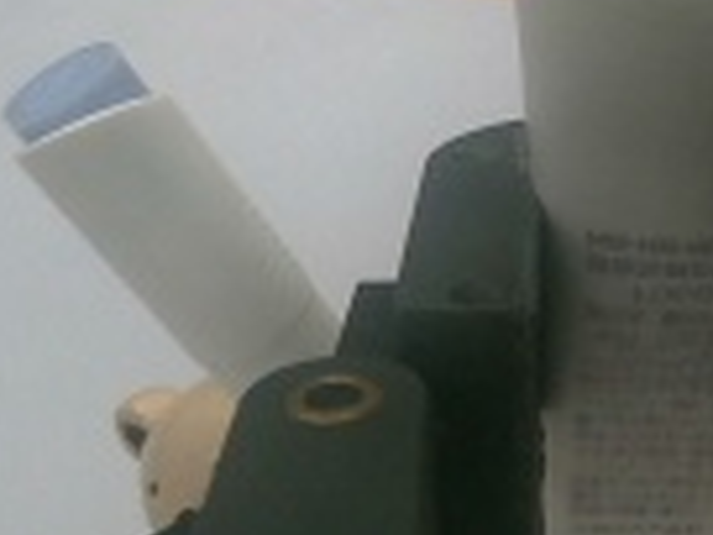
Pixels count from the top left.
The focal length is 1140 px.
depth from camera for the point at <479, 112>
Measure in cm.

Looks like 32.6 cm.

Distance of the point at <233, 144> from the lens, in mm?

340 mm.

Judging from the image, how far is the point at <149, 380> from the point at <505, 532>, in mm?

Best guess: 208 mm.

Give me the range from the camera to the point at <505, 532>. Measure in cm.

Around 8.1 cm.

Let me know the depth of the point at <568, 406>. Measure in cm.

9.6 cm, roughly.

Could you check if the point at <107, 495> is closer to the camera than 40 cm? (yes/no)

yes

